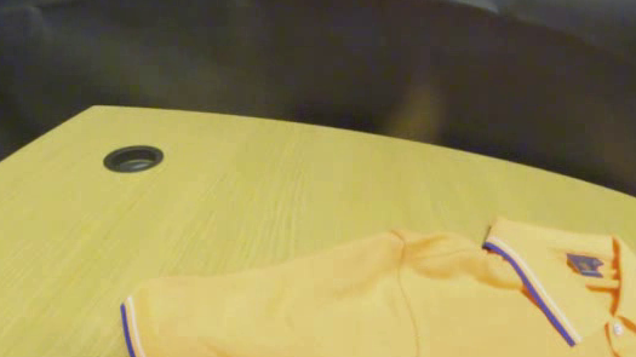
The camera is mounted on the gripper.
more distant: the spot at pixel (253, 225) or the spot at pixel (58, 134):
the spot at pixel (58, 134)
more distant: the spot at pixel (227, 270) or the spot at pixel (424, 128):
the spot at pixel (424, 128)
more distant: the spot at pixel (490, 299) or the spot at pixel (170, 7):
the spot at pixel (170, 7)
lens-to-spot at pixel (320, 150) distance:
39.3cm
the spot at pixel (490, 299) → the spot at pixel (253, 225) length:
16.9cm
